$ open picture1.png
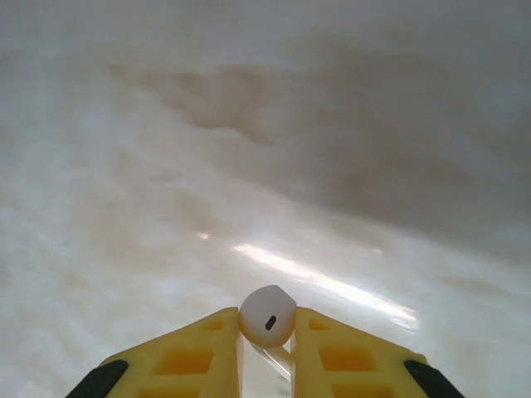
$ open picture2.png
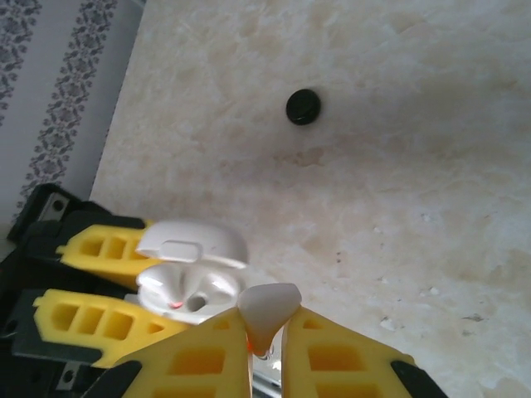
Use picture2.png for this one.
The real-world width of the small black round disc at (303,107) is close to 47 mm.
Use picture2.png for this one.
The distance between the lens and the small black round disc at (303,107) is 426 mm.
